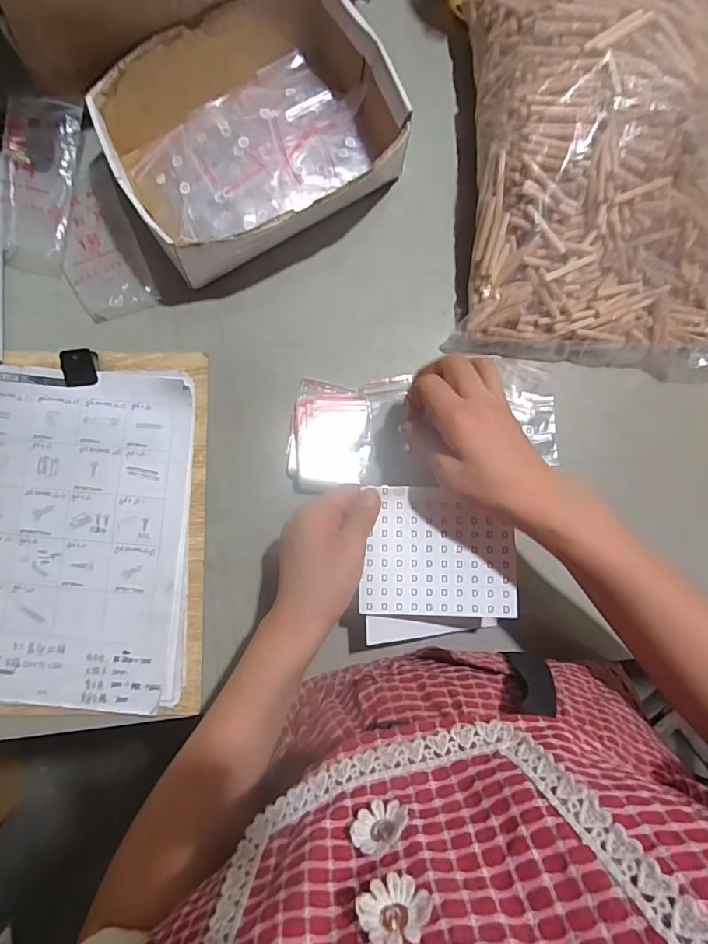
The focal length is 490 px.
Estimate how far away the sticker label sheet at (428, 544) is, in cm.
39.1
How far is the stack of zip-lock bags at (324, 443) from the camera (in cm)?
44.3
